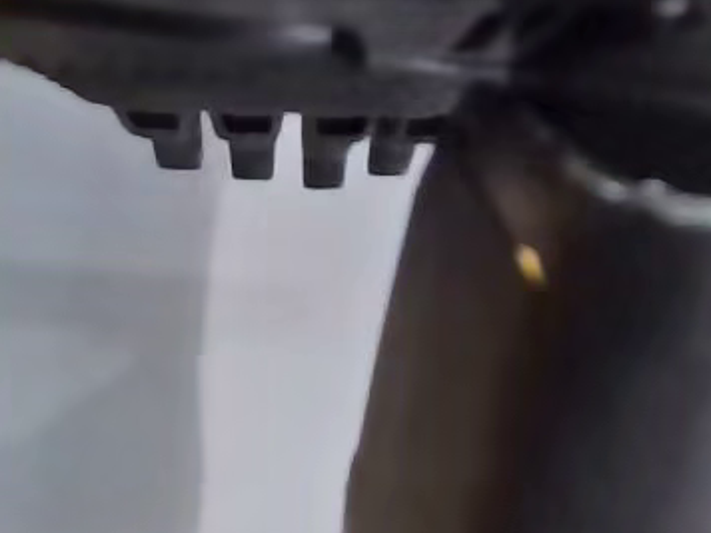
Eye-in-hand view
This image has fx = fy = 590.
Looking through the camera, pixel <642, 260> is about 42 millimeters away.
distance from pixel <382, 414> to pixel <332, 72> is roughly 40 millimeters
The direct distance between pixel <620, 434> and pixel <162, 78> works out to 52 millimeters.
